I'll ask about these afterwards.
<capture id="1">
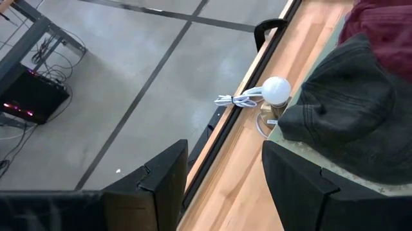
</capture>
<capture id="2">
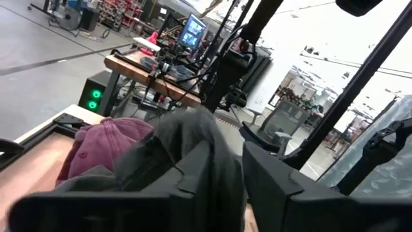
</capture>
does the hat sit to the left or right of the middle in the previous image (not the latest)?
Right
